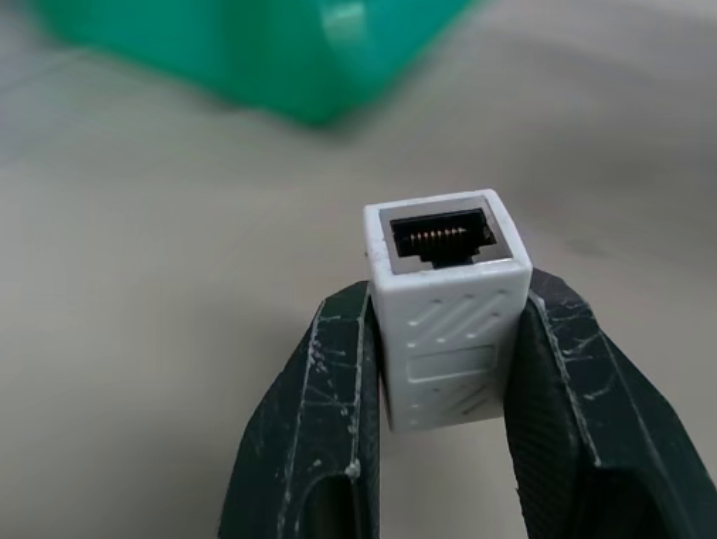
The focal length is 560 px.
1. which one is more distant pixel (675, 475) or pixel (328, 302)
pixel (328, 302)
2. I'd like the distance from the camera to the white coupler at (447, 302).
About 7.6 cm from the camera.
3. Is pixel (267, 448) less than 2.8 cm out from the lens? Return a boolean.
False
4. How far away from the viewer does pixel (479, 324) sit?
Close to 7.8 cm.
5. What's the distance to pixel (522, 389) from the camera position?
Roughly 7.6 cm.
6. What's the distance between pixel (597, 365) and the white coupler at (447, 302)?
Just about 2.1 cm.
